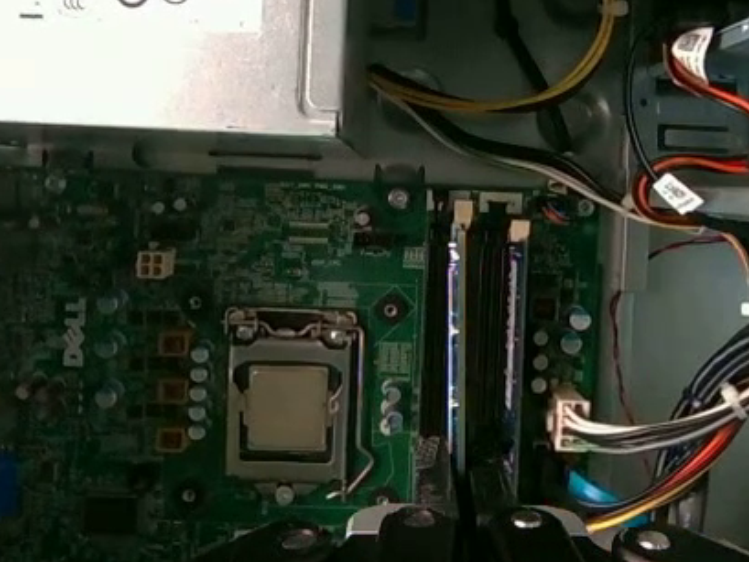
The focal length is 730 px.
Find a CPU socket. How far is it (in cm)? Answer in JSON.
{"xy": [295, 359], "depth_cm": 27.7}
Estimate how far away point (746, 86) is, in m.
0.292
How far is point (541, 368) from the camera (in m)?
0.273
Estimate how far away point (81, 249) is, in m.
0.279
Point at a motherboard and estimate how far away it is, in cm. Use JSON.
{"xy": [206, 348], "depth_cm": 27.4}
